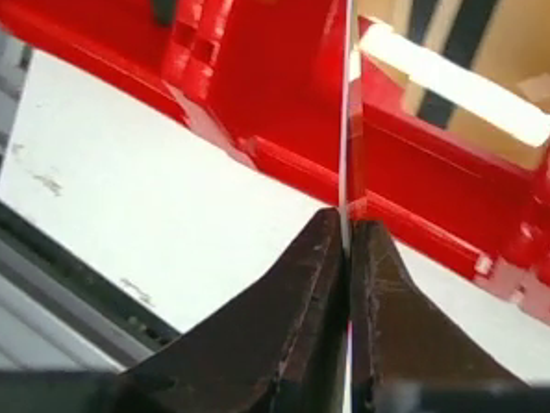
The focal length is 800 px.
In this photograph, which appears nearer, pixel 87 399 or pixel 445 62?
pixel 87 399

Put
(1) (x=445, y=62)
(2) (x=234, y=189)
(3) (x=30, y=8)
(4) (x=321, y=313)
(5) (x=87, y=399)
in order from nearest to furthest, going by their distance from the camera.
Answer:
(5) (x=87, y=399)
(4) (x=321, y=313)
(1) (x=445, y=62)
(3) (x=30, y=8)
(2) (x=234, y=189)

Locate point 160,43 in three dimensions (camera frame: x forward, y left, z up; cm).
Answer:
(32.4, 4.5, 6.5)

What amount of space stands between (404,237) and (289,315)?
0.181 metres

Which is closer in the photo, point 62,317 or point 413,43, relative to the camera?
point 413,43

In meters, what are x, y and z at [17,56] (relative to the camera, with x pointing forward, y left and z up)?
(0.417, 0.128, 0.076)

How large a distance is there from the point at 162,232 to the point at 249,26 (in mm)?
160

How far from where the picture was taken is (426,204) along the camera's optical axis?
27.6cm

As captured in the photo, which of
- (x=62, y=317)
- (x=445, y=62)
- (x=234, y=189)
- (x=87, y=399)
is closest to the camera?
(x=87, y=399)

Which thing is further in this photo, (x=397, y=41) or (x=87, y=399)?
(x=397, y=41)

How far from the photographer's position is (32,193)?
427 millimetres

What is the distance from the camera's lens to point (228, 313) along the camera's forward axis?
98 millimetres

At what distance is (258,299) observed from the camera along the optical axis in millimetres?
102

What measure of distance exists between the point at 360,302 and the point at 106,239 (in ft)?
1.063

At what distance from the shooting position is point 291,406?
75 mm

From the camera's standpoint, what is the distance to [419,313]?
0.095 meters

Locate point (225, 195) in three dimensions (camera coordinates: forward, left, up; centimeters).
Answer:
(36.7, 2.1, 0.6)

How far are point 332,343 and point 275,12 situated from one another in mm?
175

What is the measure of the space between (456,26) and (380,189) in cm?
6.3

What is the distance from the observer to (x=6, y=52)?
1.390 feet

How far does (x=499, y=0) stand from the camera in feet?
0.851

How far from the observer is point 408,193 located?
27.8 cm
